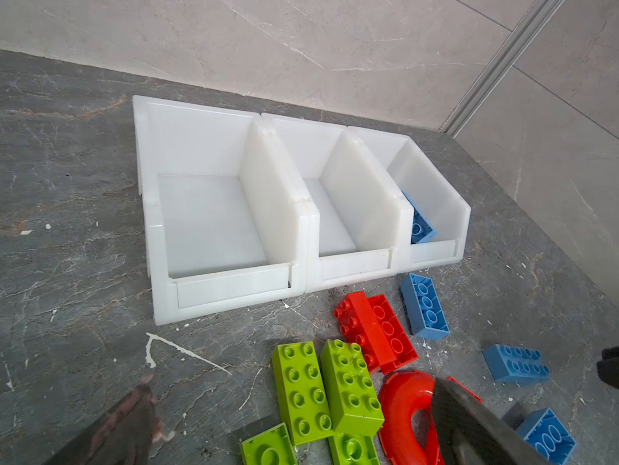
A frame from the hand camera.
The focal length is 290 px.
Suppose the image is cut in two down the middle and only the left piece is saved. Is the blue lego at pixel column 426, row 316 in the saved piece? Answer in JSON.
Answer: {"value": "no"}
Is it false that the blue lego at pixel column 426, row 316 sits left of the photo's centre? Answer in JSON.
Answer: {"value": "yes"}
